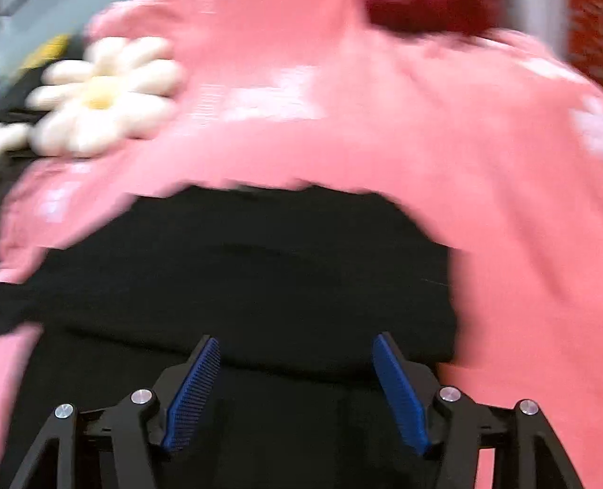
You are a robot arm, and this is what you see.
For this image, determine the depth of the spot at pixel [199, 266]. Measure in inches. About 9.5 inches.
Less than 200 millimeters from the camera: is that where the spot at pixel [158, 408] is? yes
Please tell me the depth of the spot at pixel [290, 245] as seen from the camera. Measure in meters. Approximately 0.253 meters.
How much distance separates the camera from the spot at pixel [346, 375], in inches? About 6.6 inches from the camera.
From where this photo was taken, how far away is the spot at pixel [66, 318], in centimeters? Around 20.4 centimeters.
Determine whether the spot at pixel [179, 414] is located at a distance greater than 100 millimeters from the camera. no
